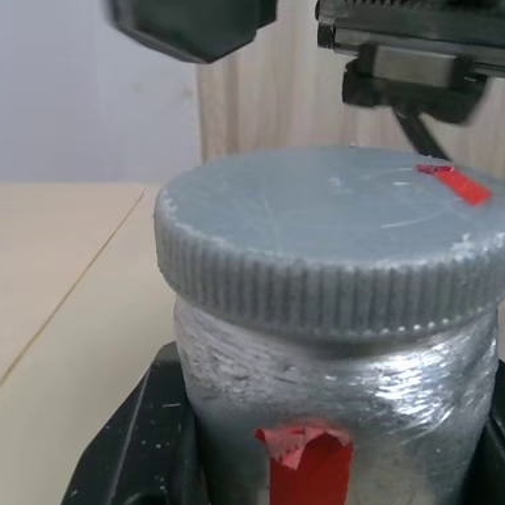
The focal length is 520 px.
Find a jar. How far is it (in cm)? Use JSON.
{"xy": [341, 277], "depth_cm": 5.2}
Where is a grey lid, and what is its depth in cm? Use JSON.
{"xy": [331, 242], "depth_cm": 5.5}
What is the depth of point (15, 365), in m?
0.30
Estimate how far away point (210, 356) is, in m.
0.06
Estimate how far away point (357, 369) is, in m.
0.06
